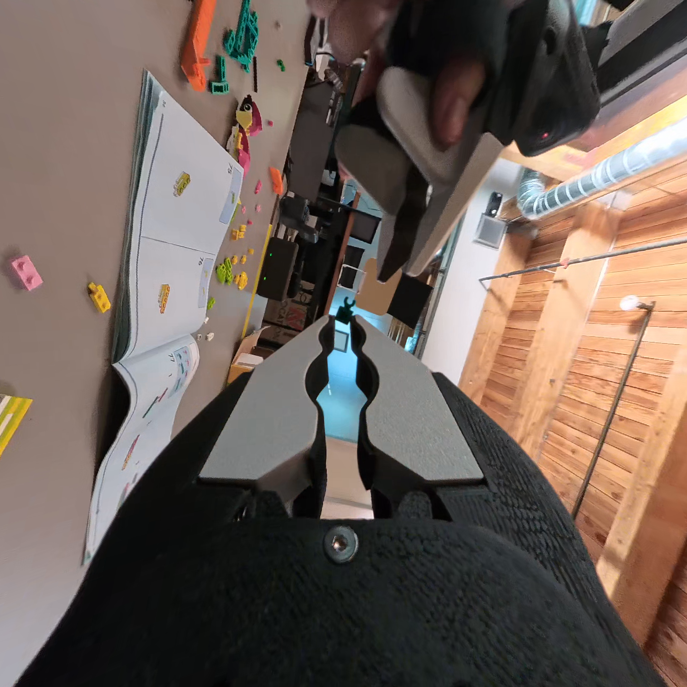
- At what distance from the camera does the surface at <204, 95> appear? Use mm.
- About 247 millimetres
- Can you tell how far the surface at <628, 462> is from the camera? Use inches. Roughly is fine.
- About 89 inches
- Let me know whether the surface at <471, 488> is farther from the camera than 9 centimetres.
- No
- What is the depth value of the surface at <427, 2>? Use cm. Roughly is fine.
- About 12 centimetres
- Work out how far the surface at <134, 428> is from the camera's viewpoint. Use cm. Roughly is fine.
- About 26 centimetres
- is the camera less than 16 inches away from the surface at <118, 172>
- Yes
